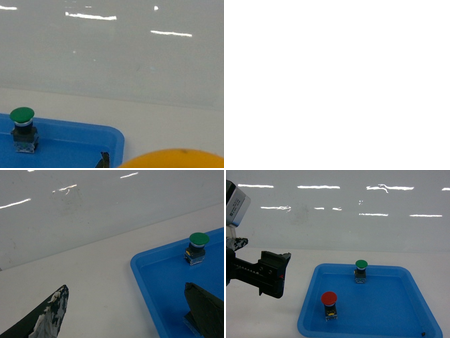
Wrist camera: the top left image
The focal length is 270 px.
Input: Need depth of pixel (x=125, y=53) from the camera. Answer in millimeters. Return JSON.
Output: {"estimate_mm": 640}
Input: how far pixel (x=54, y=99) from pixel (x=145, y=103)
Answer in millimeters. Return JSON.
Output: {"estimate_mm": 211}
Input: How far is pixel (x=73, y=7) located from pixel (x=125, y=53) in millimeters? Return JSON.
Output: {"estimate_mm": 156}
Input: Give me the depth of pixel (x=145, y=103). Answer in millimeters. Return JSON.
Output: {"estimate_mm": 630}
Input: i need the depth for pixel (x=69, y=117)
Answer in millimeters. Return JSON.
Output: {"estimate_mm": 564}
